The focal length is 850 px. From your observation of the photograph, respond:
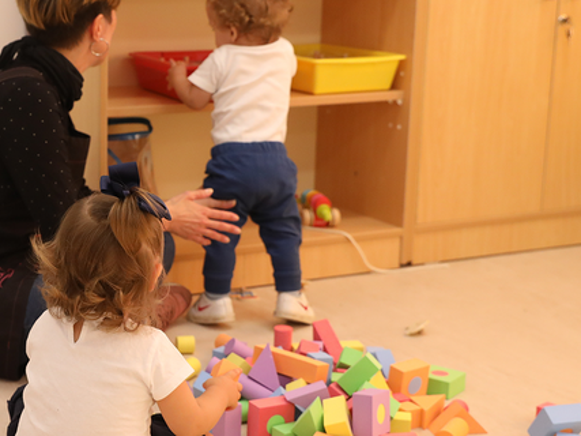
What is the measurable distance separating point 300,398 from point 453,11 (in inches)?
54.5

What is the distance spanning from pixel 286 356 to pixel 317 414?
22 centimetres

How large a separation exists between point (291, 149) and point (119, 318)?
1.82 meters

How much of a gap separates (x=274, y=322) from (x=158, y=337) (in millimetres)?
996

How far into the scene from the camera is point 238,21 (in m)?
2.07

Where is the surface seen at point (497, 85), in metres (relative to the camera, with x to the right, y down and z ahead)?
(0.63, -0.40, 2.62)

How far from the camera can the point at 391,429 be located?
1.61 meters

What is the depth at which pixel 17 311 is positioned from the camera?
5.57 ft

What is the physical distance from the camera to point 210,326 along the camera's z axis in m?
2.13

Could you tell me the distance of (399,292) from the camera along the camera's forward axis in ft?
7.93

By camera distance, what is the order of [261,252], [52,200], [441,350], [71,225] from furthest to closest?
[261,252] → [441,350] → [52,200] → [71,225]

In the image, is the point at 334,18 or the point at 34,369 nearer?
the point at 34,369

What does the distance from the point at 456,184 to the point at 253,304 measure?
775mm

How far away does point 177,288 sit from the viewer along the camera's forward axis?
2117 mm

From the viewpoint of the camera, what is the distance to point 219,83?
2.13 m

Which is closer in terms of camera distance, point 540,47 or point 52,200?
point 52,200

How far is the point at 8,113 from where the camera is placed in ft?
5.47

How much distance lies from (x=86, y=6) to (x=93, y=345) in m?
0.88

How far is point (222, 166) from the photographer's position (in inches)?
82.7

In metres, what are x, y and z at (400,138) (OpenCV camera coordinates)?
(0.33, -0.24, 2.56)

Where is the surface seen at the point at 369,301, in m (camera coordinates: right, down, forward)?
(0.21, 0.23, 2.33)

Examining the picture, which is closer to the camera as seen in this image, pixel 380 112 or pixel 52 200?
pixel 52 200

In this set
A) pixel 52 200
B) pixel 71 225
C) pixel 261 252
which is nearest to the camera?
pixel 71 225
